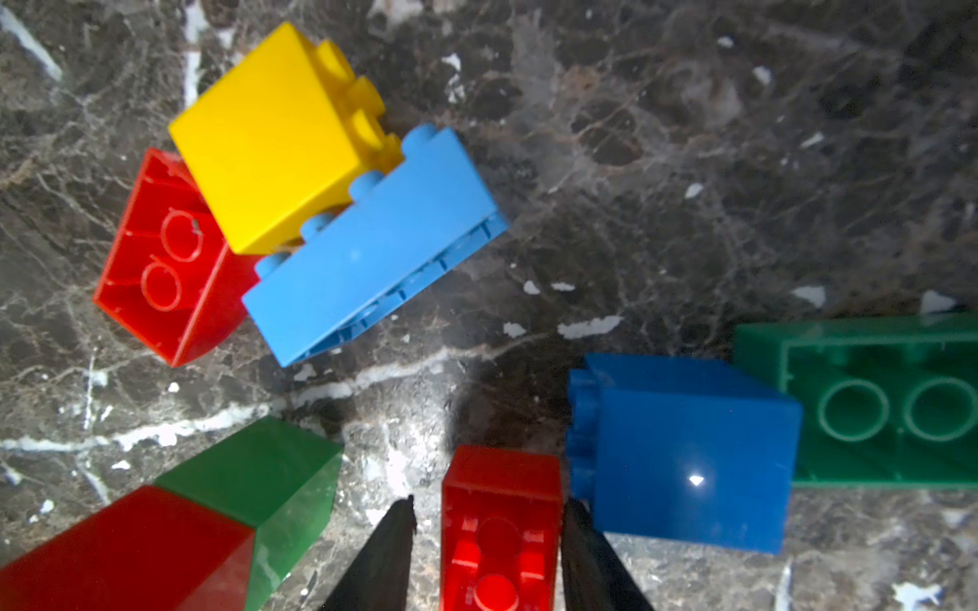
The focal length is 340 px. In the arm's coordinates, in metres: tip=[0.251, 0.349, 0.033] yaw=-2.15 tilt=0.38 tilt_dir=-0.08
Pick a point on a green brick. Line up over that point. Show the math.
Green brick: pixel (263, 478)
Where the gripper would land: (486, 509)
Offset right in the picture ≈ -0.063 m
Offset up in the picture ≈ 0.005 m
Picture right, in the arm's axes = (cos(yaw), sin(yaw)) = (cos(-2.15), sin(-2.15)) = (-0.547, -0.837)
Picture up, in the arm's axes = (-sin(yaw), cos(yaw)) = (0.837, -0.547)
Move = offset right × picture right + offset up × picture up = -0.063 × (-0.547, -0.837) + 0.005 × (0.837, -0.547) = (0.039, 0.050) m
Goal = tip + move = (0.251, 0.349) + (0.039, 0.050) = (0.290, 0.399) m
Distance to move = √(0.039² + 0.050²) = 0.063 m
Lined up before moving (within 0.02 m)? 0.063 ≥ 0.02, so no
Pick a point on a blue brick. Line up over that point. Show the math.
Blue brick: pixel (674, 421)
Where the gripper would land: (486, 509)
Offset right in the picture ≈ 0.042 m
Offset up in the picture ≈ 0.033 m
Picture right, in the arm's axes = (cos(yaw), sin(yaw)) = (cos(-2.15), sin(-2.15)) = (-0.547, -0.837)
Picture up, in the arm's axes = (-sin(yaw), cos(yaw)) = (0.837, -0.547)
Move = offset right × picture right + offset up × picture up = 0.042 × (-0.547, -0.837) + 0.033 × (0.837, -0.547) = (0.005, -0.053) m
Goal = tip + move = (0.251, 0.349) + (0.005, -0.053) = (0.256, 0.296) m
Distance to move = √(0.005² + (-0.053)²) = 0.053 m
Lined up before moving (within 0.02 m)? 0.053 ≥ 0.02, so no
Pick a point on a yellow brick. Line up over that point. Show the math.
Yellow brick: pixel (280, 134)
Where the gripper would land: (486, 509)
Offset right in the picture ≈ -0.044 m
Offset up in the picture ≈ 0.089 m
Picture right, in the arm's axes = (cos(yaw), sin(yaw)) = (cos(-2.15), sin(-2.15)) = (-0.547, -0.837)
Picture up, in the arm's axes = (-sin(yaw), cos(yaw)) = (0.837, -0.547)
Move = offset right × picture right + offset up × picture up = -0.044 × (-0.547, -0.837) + 0.089 × (0.837, -0.547) = (0.099, -0.012) m
Goal = tip + move = (0.251, 0.349) + (0.099, -0.012) = (0.350, 0.337) m
Distance to move = √(0.099² + (-0.012)²) = 0.100 m
Lined up before moving (within 0.02 m)? 0.100 ≥ 0.02, so no
